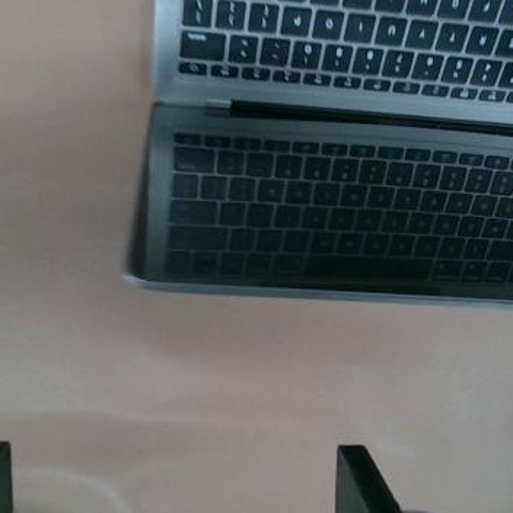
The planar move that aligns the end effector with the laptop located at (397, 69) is 12.3 cm right and 15.1 cm up.
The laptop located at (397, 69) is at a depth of 34.2 cm.
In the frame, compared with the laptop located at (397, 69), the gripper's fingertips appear lower.
